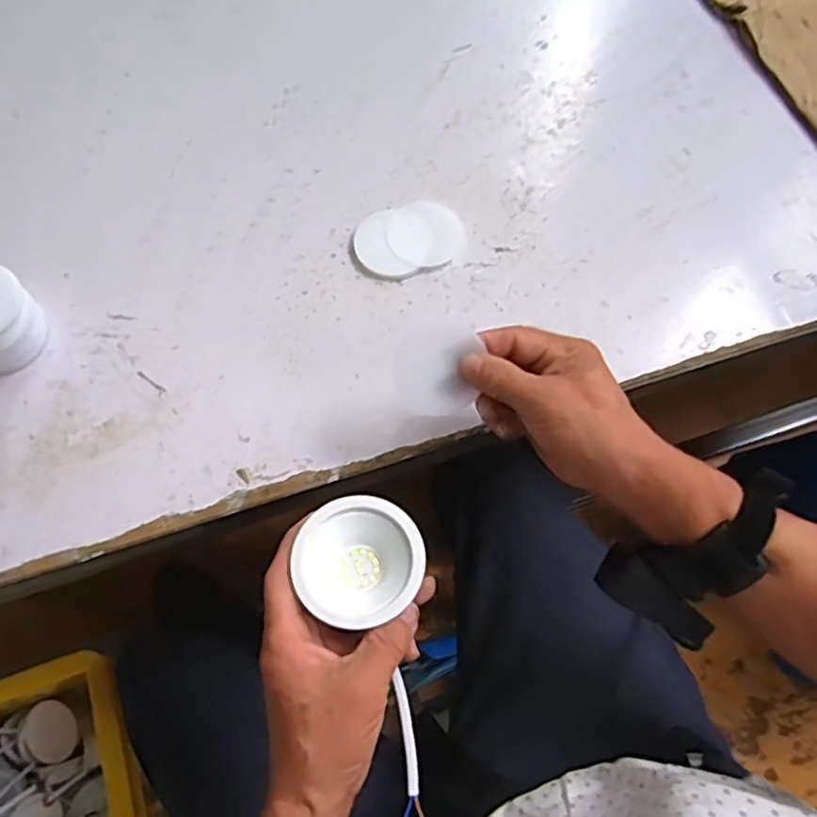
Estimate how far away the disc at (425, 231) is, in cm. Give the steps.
Edge pixels: (385, 235), (465, 235)
True size ≈ 6.2 cm
Apparent size = 465 - 385 = 80 px
Focal length ≈ 640 px
Distance from the camera = focal length × true size / apparent size = 640 × 6.2 / 80 = 49.6 cm
